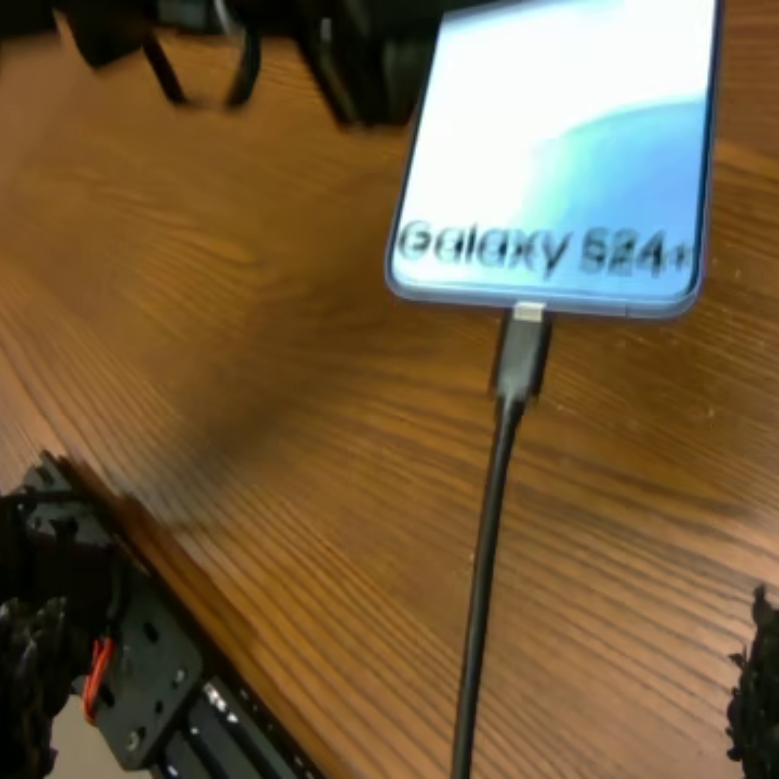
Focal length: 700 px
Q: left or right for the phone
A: Right
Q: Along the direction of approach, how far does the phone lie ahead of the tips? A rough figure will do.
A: 99 millimeters
